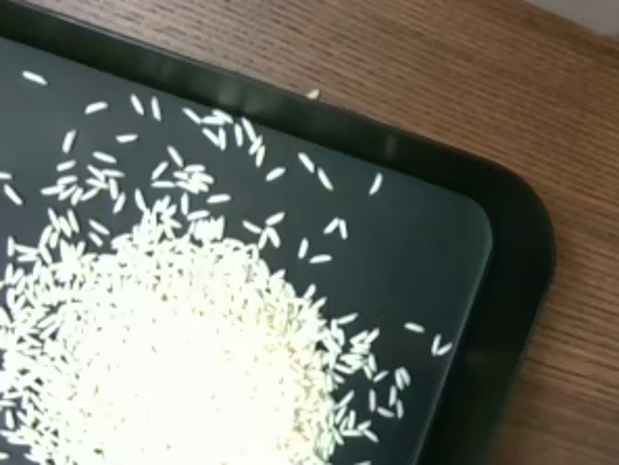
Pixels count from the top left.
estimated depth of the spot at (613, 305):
8 inches.
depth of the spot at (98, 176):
9 inches.
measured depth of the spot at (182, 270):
9 inches.
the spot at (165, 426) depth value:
9 inches.
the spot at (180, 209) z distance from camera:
9 inches.
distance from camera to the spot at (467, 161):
8 inches.
